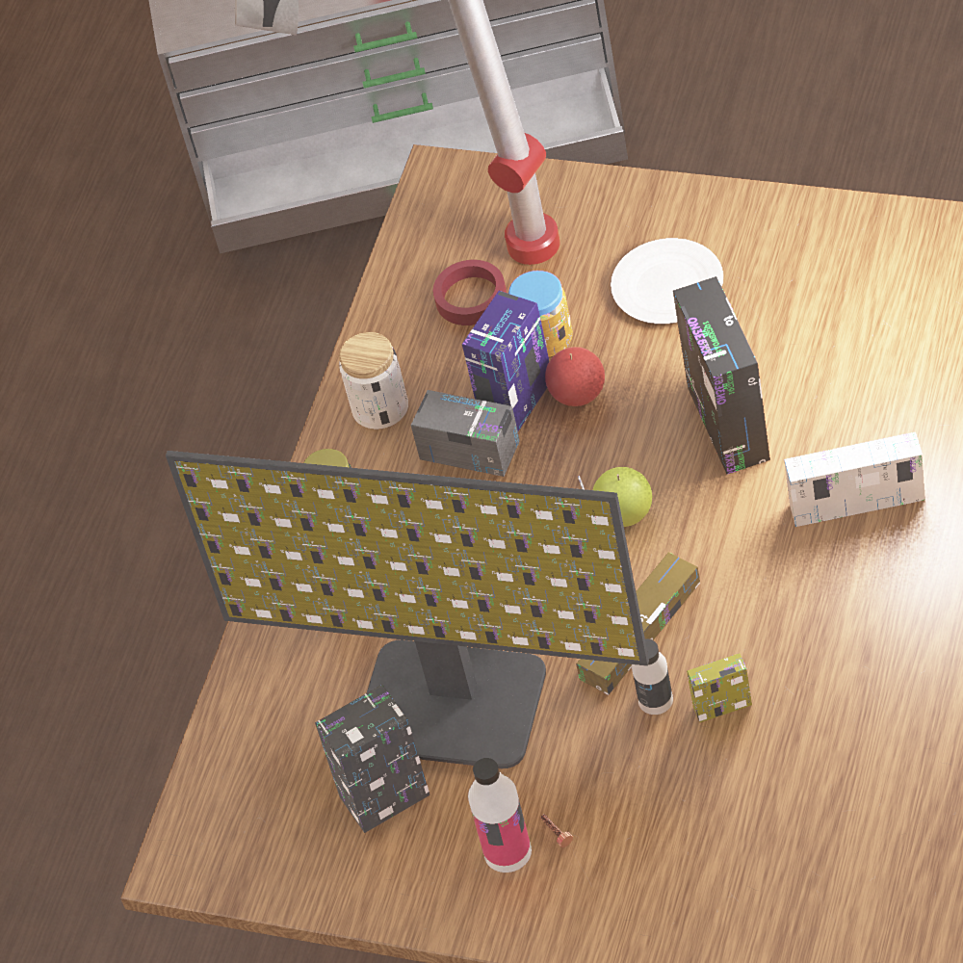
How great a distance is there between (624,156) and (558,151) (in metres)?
0.114

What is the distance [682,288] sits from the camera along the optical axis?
432.4 centimetres

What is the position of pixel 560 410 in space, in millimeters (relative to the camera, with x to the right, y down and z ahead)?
(106, -95, 4489)

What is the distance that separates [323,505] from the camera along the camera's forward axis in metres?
3.924

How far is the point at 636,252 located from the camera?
15.169ft

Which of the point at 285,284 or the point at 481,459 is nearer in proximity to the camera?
the point at 481,459

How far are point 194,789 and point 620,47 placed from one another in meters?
2.018

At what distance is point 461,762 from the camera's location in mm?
4158

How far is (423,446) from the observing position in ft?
14.581

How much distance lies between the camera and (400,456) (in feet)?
14.702

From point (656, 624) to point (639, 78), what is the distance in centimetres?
172.1

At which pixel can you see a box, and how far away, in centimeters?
(855, 479), 425.4 centimeters

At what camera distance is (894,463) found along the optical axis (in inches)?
166.96

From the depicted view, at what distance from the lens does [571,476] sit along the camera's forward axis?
441.8 cm

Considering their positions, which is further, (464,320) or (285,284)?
(285,284)

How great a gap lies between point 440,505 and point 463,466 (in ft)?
1.908

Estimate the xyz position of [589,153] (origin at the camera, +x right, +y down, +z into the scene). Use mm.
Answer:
(176, -532, 5446)

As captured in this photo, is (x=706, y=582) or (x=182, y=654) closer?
(x=706, y=582)
